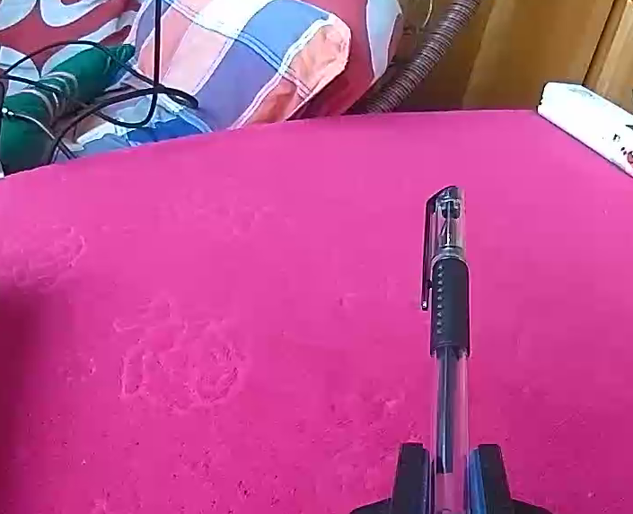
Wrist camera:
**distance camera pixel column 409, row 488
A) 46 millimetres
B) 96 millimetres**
B)

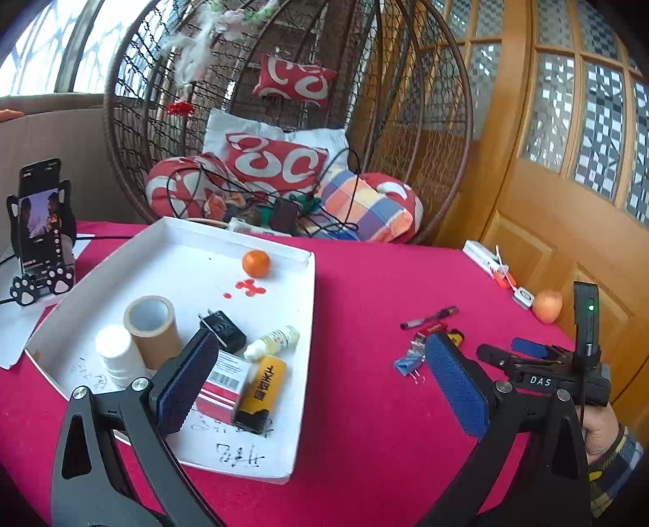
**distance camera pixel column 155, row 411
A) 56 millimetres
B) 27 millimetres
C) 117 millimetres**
A)

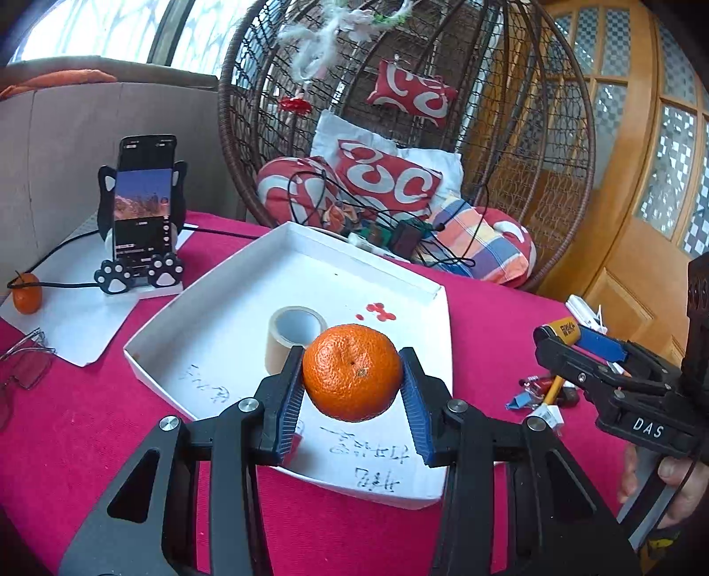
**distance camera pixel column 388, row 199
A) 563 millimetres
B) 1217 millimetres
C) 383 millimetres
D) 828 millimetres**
D)

